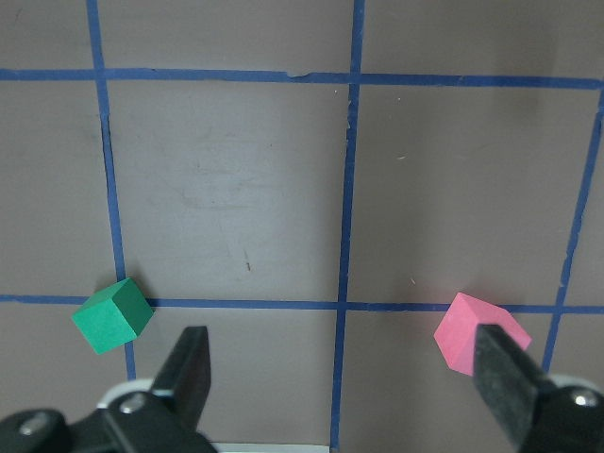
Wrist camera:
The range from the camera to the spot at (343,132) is 428 mm.
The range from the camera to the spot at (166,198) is 448 mm.
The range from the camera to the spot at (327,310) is 486 mm.
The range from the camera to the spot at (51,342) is 497 mm.
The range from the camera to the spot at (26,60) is 407 mm.
